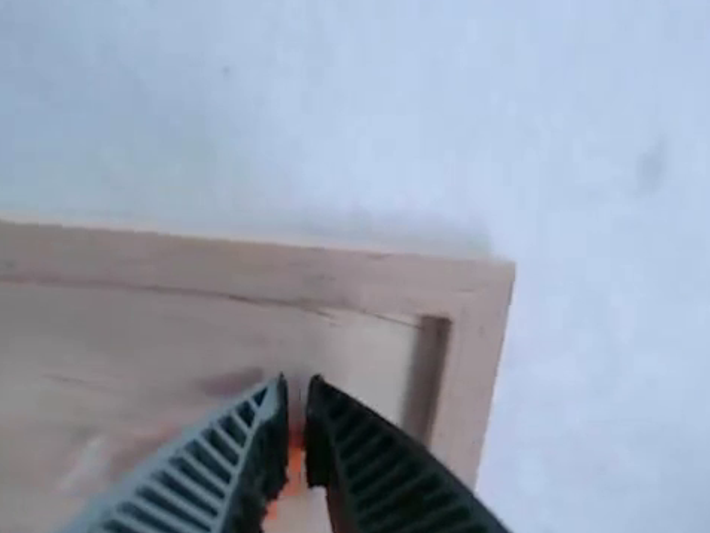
<question>the depth at point (x=27, y=389) (millimetres)? Digits only.</question>
<answer>121</answer>
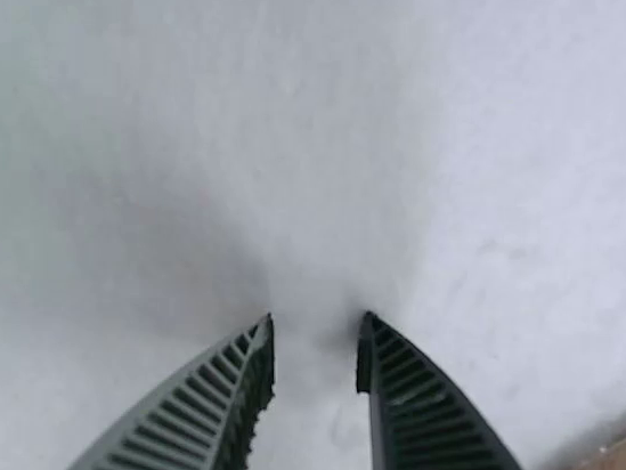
<question>the depth at point (x=227, y=299) (millimetres)? Digits only.</question>
<answer>132</answer>
